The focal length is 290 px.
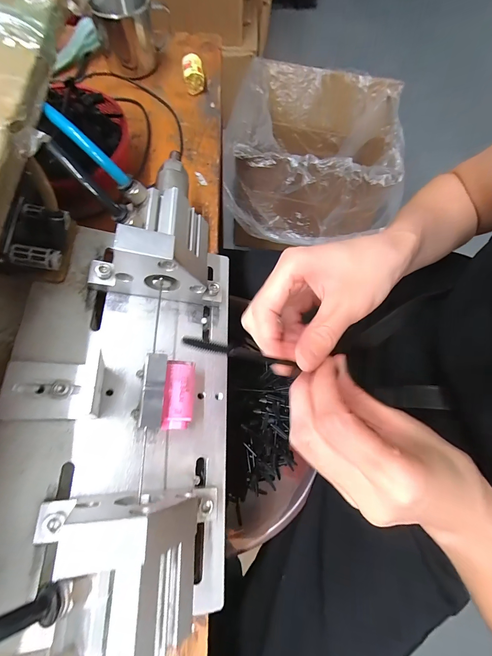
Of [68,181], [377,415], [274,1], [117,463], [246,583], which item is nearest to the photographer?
[377,415]

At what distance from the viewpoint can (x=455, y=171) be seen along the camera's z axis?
307mm

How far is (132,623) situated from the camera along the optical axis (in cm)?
13.5

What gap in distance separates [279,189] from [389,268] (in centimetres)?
71.6

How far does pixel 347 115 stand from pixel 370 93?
0.078 meters

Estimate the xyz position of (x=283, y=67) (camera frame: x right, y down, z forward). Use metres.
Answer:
(0.106, -0.753, 0.813)

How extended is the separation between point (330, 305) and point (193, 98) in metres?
0.376

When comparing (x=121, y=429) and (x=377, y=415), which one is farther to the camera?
(x=121, y=429)

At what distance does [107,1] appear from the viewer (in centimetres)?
32.3

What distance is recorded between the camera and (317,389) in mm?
157

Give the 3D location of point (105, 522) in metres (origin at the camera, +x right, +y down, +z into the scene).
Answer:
(-0.066, 0.091, 0.139)

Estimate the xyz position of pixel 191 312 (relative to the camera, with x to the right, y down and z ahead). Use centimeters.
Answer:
(-4.9, -1.5, 25.9)

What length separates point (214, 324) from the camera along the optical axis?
0.264 m

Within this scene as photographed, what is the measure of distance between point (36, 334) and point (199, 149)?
0.923ft

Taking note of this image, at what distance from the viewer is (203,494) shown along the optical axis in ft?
0.678

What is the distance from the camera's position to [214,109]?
36.8 centimetres

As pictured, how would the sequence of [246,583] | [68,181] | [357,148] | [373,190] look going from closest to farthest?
[68,181], [246,583], [373,190], [357,148]

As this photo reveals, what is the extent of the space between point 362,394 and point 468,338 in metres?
0.159

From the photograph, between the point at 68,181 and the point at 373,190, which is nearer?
the point at 68,181

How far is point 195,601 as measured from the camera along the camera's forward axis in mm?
198

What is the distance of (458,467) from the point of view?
0.522ft

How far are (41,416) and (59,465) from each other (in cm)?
3.4
